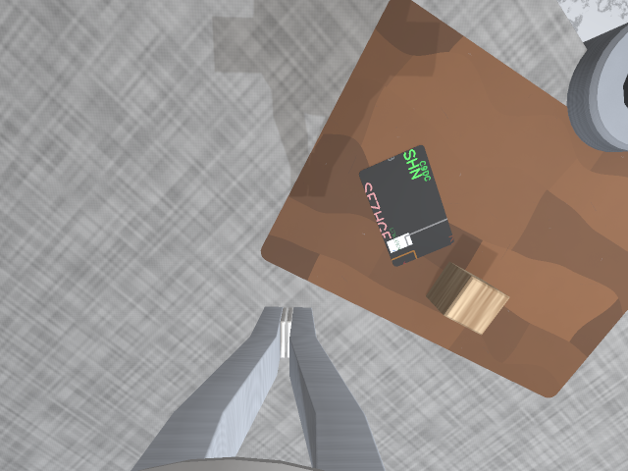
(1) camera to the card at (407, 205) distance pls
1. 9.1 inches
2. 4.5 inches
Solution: 1
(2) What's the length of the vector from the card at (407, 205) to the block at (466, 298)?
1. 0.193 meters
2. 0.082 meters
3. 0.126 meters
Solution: 2
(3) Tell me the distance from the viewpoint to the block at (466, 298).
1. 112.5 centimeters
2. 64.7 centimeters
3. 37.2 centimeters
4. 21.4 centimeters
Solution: 4
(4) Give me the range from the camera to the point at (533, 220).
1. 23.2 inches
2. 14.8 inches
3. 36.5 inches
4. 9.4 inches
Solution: 4
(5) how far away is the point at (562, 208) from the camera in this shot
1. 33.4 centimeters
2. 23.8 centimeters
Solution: 2
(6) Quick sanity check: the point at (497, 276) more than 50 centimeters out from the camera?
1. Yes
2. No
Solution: 2
